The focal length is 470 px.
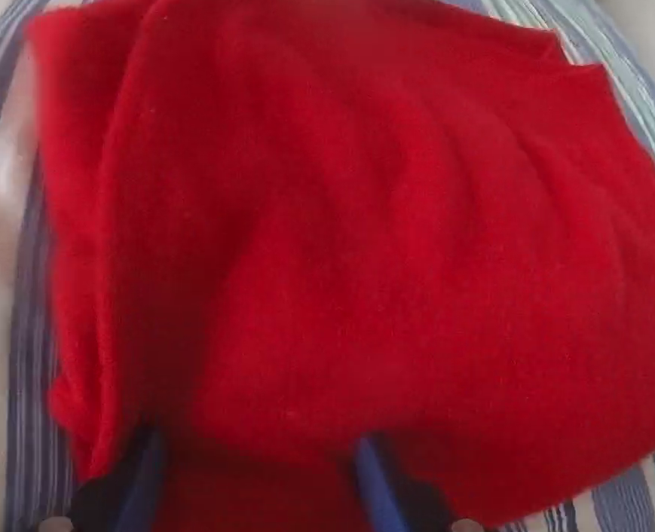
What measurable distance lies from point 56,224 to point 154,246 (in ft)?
0.11

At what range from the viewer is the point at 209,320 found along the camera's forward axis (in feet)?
0.36

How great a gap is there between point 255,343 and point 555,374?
101 mm

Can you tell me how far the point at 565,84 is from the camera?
248 millimetres

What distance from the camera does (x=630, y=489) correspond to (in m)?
0.16

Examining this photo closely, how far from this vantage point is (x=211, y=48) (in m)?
0.14

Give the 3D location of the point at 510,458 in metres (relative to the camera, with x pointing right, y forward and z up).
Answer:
(0.059, 0.129, -0.057)

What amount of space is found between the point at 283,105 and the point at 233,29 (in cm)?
4.0

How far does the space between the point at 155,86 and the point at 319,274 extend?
7.1 cm

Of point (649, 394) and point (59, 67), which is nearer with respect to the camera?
point (59, 67)

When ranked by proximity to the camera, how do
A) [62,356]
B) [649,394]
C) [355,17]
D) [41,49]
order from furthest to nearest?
1. [355,17]
2. [649,394]
3. [41,49]
4. [62,356]

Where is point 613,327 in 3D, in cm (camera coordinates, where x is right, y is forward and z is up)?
(11.5, 16.0, -2.0)

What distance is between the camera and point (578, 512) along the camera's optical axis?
14.0 cm

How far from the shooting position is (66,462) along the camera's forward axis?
89mm

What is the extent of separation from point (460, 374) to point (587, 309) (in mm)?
66

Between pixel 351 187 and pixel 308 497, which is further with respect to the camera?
pixel 351 187

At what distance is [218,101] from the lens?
0.13 meters

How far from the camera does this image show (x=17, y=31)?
0.440 feet

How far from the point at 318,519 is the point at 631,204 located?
218mm

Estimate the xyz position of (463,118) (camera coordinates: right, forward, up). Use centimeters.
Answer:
(5.7, 18.0, 6.1)

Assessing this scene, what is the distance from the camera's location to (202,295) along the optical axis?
112 millimetres

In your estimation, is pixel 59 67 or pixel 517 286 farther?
pixel 517 286

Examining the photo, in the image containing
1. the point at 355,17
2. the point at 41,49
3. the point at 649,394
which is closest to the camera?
the point at 41,49
